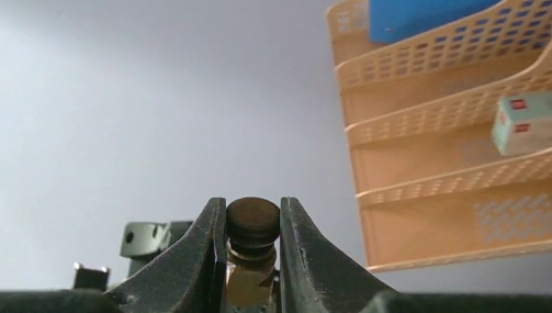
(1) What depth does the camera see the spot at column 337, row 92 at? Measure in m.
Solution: I'd say 0.684m.
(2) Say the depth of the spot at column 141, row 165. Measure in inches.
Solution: About 29.2in.
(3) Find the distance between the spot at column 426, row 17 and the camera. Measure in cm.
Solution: About 56.2cm.
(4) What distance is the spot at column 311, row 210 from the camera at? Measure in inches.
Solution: The spot at column 311, row 210 sits about 27.7in away.
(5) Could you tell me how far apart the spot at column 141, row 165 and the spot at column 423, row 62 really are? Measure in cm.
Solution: Around 44.0cm.
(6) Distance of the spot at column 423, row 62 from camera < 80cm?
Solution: yes
